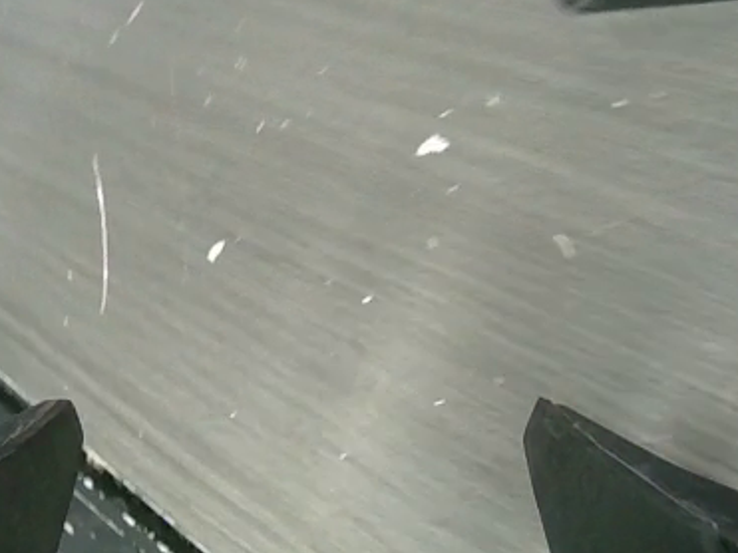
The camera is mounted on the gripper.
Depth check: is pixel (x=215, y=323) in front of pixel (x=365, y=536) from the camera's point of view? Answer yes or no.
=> no
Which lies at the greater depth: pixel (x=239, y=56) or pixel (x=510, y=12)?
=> Looks like pixel (x=239, y=56).
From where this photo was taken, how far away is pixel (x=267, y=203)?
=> 33.3cm from the camera.
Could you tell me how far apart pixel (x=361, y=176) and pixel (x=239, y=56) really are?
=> approx 8.9cm
